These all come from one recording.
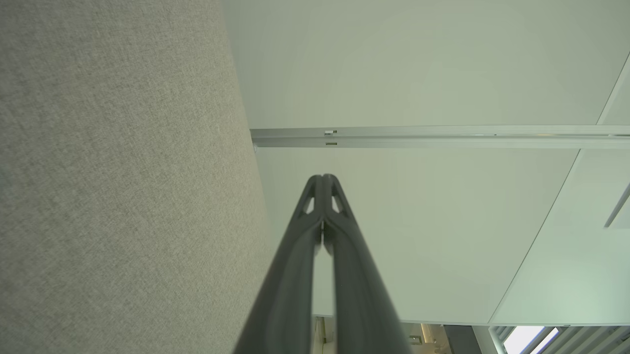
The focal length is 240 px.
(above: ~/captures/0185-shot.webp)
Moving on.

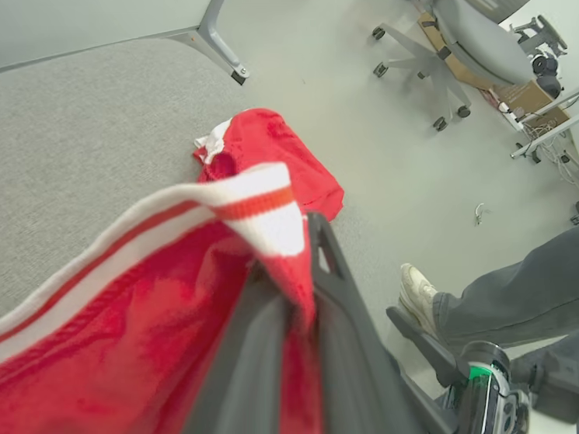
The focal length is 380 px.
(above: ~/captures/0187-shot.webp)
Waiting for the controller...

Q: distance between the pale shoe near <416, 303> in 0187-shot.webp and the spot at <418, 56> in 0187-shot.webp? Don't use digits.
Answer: One hundred thirty-seven centimetres.
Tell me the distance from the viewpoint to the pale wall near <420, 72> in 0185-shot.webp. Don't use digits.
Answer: Fifty-seven centimetres.
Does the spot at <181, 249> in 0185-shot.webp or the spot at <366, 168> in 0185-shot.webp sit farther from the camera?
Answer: The spot at <366, 168> in 0185-shot.webp.
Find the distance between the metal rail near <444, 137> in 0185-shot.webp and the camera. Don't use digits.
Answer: Sixty-six centimetres.
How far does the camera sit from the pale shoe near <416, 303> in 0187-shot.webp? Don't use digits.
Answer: One hundred one centimetres.
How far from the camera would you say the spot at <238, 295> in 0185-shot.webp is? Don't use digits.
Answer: Thirty-four centimetres.
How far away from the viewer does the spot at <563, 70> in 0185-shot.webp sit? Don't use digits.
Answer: Fifty-three centimetres.
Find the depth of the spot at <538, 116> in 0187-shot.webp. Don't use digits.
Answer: Two hundred forty-eight centimetres.
